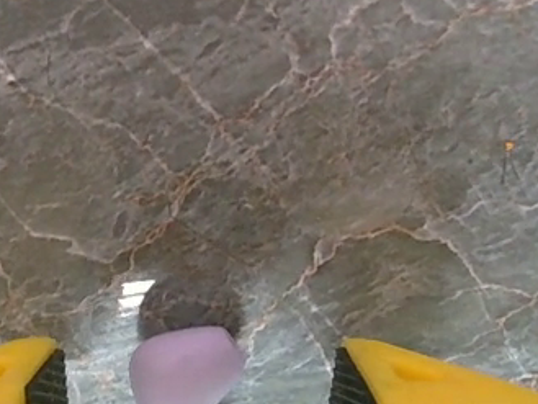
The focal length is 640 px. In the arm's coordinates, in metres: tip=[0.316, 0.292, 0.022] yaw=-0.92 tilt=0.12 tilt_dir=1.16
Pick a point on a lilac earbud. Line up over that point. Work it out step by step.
Lilac earbud: pixel (188, 386)
Going straight down, the gripper lands at: (200, 367)
Gap right in the image ~ -0.001 m
Gap up in the image ~ 0.001 m
Image right, in the arm's axes = (cos(yaw), sin(yaw)) = (cos(-0.92), sin(-0.92)) = (0.606, -0.796)
Image up, in the arm's axes = (-sin(yaw), cos(yaw)) = (0.796, 0.606)
Move = gap right * image right + gap up * image up = -0.001 * (0.606, -0.796) + 0.001 * (0.796, 0.606) = (0.000, 0.001) m
Target = tip + move = (0.316, 0.292) + (0.000, 0.001) = (0.316, 0.293) m
Distance to move = sqrt(0.000**2 + 0.001**2) = 0.001 m
Already lined up (within 0.02 m)? 0.001 < 0.02, so yes
